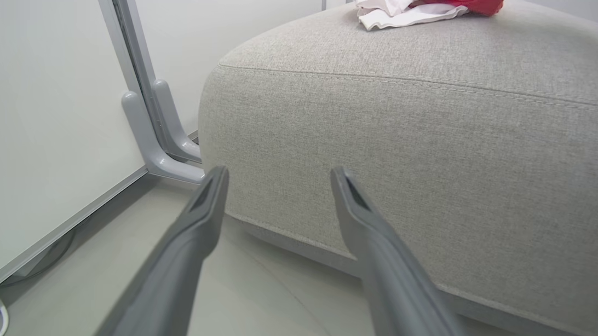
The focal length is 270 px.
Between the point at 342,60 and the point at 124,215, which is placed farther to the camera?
the point at 124,215

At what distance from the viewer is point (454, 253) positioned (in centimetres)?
26.9

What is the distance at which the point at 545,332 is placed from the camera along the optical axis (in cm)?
29.2

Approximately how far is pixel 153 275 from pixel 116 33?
0.55 metres

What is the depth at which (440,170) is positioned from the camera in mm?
234

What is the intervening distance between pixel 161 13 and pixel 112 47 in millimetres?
136

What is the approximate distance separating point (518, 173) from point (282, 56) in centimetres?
24.2

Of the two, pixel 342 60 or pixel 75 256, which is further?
pixel 75 256

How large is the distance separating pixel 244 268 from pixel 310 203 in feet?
0.74

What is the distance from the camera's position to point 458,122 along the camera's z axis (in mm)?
218

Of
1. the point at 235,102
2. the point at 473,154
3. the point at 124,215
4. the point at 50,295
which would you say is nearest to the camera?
the point at 473,154

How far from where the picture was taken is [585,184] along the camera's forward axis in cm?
19.5

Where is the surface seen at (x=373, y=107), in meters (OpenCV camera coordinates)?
(0.067, -0.055, 0.241)

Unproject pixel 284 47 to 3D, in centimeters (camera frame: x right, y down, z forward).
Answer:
(-1.6, -13.9, 30.0)

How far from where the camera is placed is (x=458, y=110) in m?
0.22

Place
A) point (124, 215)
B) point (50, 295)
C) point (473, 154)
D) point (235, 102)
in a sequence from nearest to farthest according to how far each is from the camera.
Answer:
point (473, 154) < point (235, 102) < point (50, 295) < point (124, 215)

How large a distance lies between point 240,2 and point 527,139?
0.79 m

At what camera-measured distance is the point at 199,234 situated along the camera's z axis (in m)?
0.08

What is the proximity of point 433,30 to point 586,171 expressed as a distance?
18.1 centimetres

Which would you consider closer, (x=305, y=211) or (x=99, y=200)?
(x=305, y=211)

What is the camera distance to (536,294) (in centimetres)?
25.4

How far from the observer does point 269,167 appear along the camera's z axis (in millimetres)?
312

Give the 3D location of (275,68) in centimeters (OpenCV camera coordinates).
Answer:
(-2.5, -10.8, 28.3)
